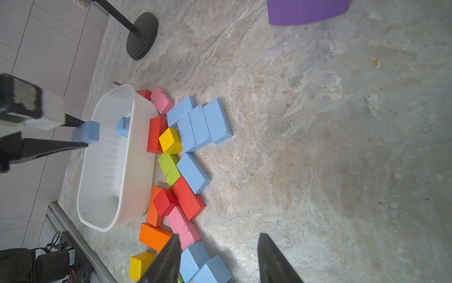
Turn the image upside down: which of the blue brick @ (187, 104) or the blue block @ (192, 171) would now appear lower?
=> the blue brick
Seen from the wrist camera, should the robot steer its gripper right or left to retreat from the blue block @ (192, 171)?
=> right
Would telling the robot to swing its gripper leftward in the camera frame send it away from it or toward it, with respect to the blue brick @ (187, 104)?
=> toward it
